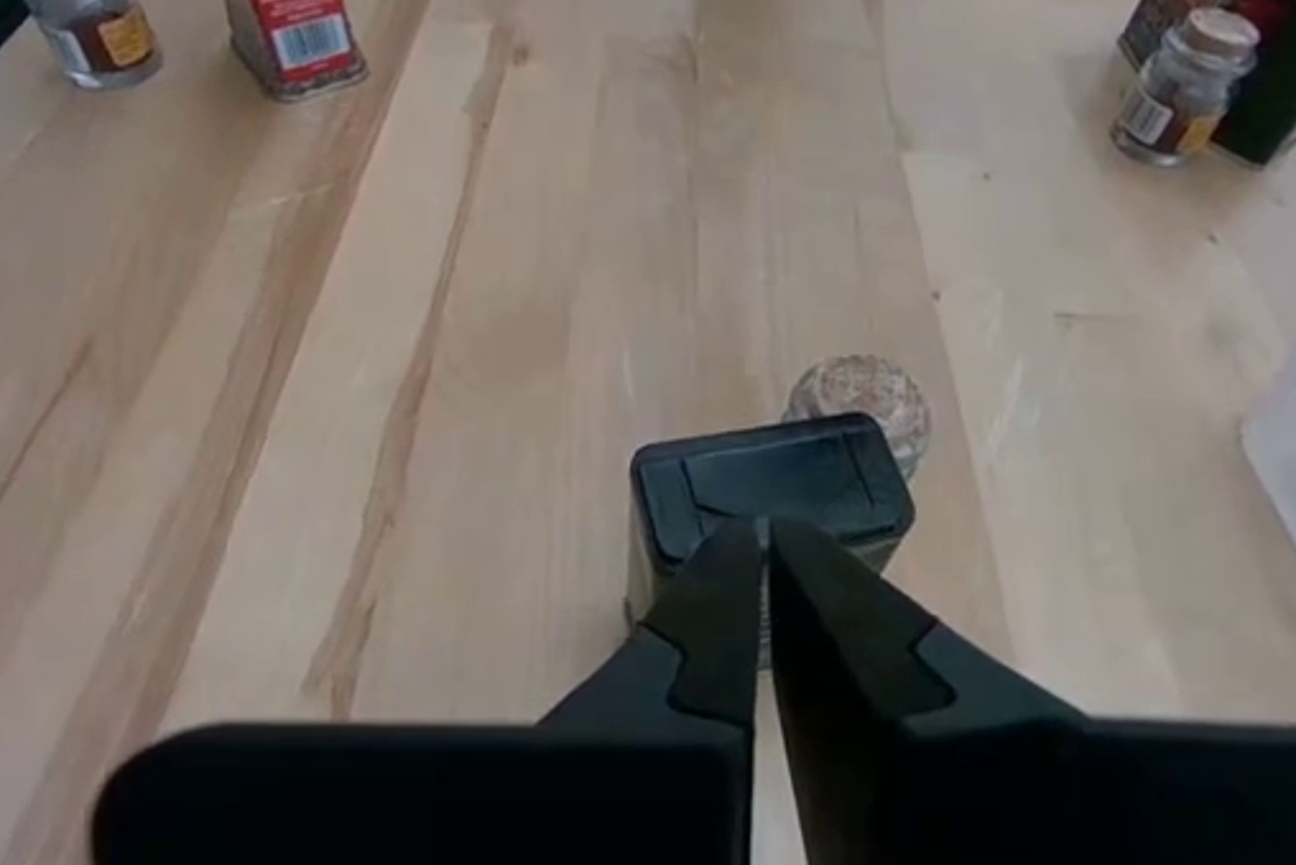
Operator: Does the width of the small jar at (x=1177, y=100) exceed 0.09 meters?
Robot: no
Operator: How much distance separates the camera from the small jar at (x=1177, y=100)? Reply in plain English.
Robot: Looking through the camera, the small jar at (x=1177, y=100) is about 0.369 meters away.
